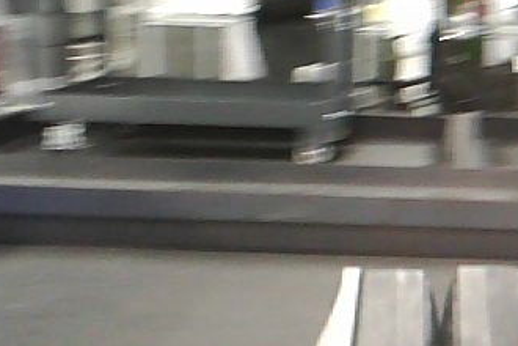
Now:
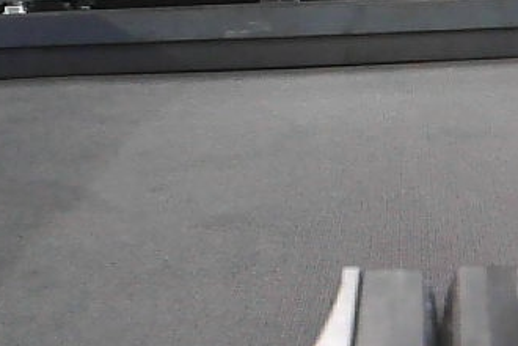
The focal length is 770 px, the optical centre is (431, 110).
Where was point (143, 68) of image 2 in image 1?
[178, 244]
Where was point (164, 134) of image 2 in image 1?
out of view
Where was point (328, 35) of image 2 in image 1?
[365, 225]
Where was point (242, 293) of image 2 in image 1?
out of view
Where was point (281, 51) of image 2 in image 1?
[316, 237]
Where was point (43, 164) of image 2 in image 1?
out of view
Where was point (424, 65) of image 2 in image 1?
[459, 264]
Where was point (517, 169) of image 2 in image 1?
out of view
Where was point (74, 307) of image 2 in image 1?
out of view
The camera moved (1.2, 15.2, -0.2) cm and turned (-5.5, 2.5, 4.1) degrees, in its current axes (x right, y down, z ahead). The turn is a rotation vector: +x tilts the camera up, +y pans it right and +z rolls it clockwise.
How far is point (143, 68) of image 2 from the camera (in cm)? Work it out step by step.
In image 1: (178, 244)
Lens distortion: small
With the camera's turn undone = (178, 244) rotated by (5.5, -2.5, -4.1) degrees = (152, 189)
Parallax in y = 189 - 68 = 121 px
Pixels from centre = 189 - 110 = 79 px
Depth = (focal length * move down - pixels from centre * move ahead) / parallax = (770 * 15.2 - 79 * (-0.2)) / 121 = (11704 - (-15.8)) / 121 = 11719.8 / 121 = 96.9 cm
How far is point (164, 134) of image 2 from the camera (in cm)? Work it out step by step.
In image 1: out of view, so can't triangulate
Estimated depth: about 75.0 cm
